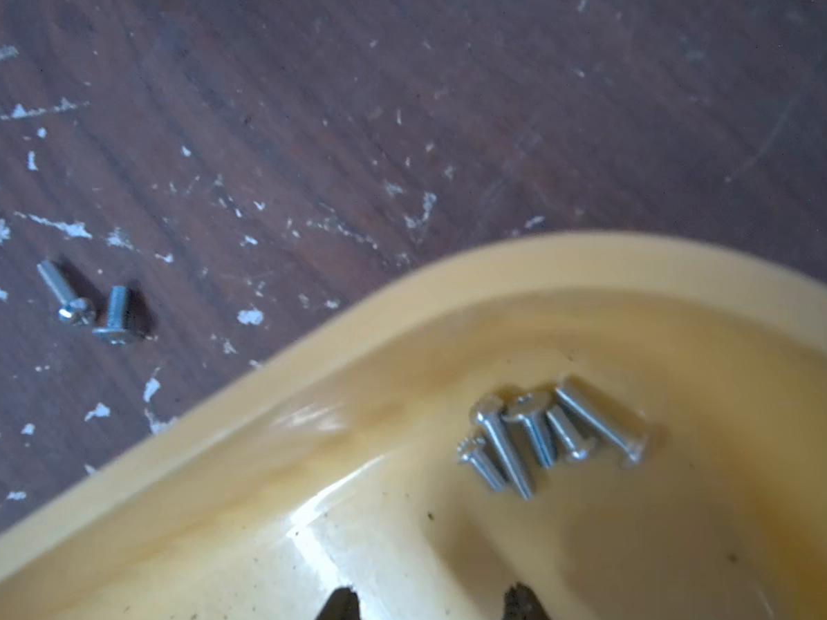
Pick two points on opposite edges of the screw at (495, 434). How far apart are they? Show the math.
Actual span ≈ 2.3 cm
Edges: (481, 397), (517, 492)
Span in pixels = √((517 - 481)² + (492 - 397)²) = 102 px
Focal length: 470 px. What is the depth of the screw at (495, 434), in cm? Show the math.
Depth = focal length × actual span / span in pixels = 470 × 2.3 / 102 = 10.6 cm
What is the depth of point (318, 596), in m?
0.127
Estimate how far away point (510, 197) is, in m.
0.116
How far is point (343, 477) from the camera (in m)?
0.125
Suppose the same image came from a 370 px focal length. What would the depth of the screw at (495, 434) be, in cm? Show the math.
Depth = focal length × actual span / span in pixels = 370 × 2.3 / 102 = 8.3 cm
